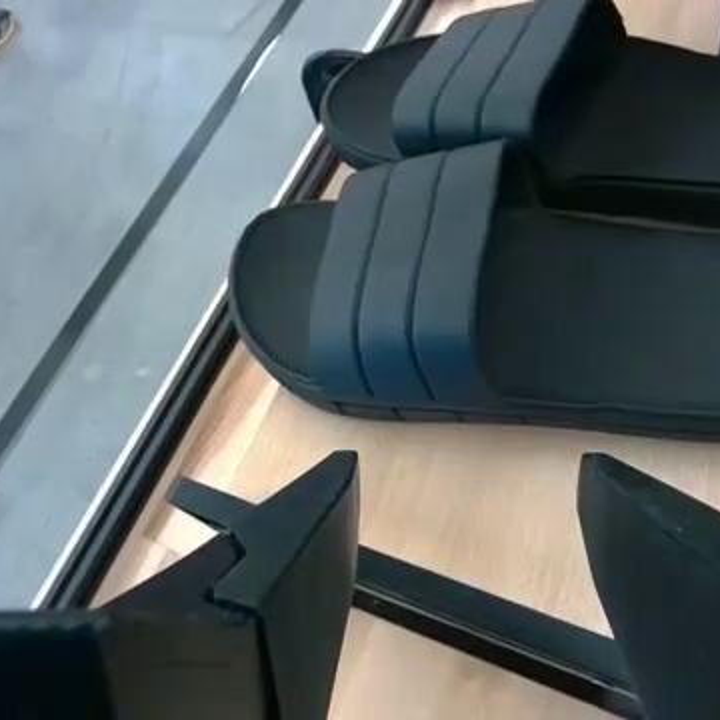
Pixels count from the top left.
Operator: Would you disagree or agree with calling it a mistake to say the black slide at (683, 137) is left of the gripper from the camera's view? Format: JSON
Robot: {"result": "agree"}
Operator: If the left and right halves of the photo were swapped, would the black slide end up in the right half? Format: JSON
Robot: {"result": "no"}
